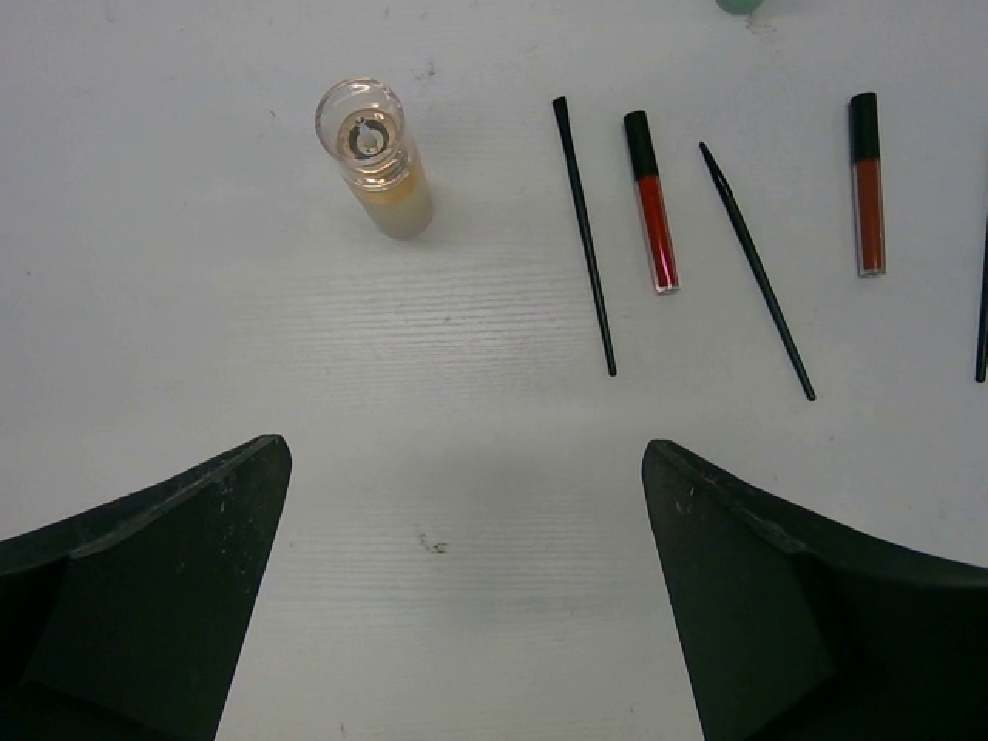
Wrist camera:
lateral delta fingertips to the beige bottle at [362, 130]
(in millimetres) The sideways correction needed to align the end effector with the beige bottle at [362, 130] is 44 millimetres to the left.
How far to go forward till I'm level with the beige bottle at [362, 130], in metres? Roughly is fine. The approach-axis offset between the TCP and the beige bottle at [362, 130] is 0.14 metres.
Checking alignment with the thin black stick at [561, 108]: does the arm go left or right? From the hand's current position, the thin black stick at [561, 108] is to the right.
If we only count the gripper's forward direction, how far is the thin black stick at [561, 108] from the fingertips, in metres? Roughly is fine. For the fingertips to be even with the thin black stick at [561, 108], the arm must advance 0.26 metres.
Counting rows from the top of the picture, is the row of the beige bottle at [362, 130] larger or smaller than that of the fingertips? The row number is smaller for the beige bottle at [362, 130].
